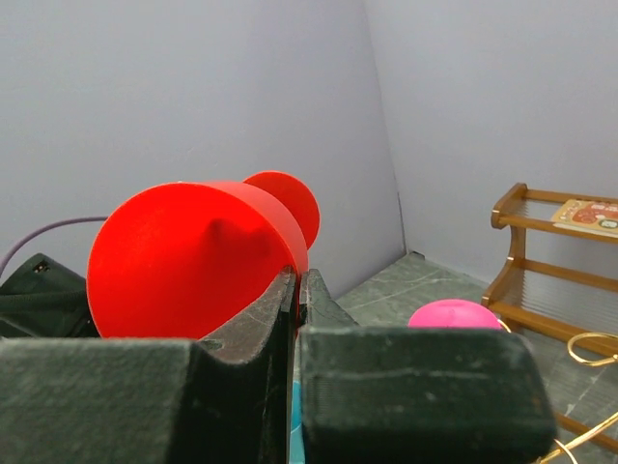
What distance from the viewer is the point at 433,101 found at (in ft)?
2.531

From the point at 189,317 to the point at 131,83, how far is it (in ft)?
1.832

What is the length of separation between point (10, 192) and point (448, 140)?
2.527ft

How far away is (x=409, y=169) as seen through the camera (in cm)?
91.6

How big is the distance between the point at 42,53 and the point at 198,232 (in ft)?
1.797

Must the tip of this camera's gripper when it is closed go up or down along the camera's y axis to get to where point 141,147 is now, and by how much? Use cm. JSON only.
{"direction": "up", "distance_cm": 15.3}

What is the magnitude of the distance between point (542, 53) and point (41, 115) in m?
0.749

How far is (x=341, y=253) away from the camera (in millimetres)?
941

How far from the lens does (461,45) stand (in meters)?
0.665

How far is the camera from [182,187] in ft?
0.440

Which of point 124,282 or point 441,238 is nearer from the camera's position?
point 124,282

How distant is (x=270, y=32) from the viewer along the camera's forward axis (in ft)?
2.284

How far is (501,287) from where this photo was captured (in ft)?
1.994

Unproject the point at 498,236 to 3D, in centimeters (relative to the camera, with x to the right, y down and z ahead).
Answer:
(38.1, 1.5, 78.9)

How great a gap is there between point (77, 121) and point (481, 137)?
692mm

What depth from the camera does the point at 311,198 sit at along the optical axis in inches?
11.42

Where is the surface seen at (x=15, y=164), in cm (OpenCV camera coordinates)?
(-43.6, -9.4, 54.5)

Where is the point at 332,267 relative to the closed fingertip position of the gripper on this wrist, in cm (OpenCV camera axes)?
(4.4, 7.7, 78.9)

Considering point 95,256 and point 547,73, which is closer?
point 95,256

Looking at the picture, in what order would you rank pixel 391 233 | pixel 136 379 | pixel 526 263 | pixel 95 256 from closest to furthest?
pixel 136 379 < pixel 95 256 < pixel 526 263 < pixel 391 233

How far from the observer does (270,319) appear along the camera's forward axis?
92 millimetres

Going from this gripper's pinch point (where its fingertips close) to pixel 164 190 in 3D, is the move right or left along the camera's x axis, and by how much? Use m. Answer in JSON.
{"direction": "left", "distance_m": 0.052}

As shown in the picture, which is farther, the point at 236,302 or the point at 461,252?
the point at 461,252

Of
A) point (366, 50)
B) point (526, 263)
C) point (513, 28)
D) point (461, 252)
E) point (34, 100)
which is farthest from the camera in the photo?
point (461, 252)

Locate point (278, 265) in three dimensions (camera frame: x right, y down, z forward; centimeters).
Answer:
(-1.8, 1.7, 17.8)

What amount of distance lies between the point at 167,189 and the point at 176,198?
11mm

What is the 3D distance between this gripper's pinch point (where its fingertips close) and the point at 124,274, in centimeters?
7.3
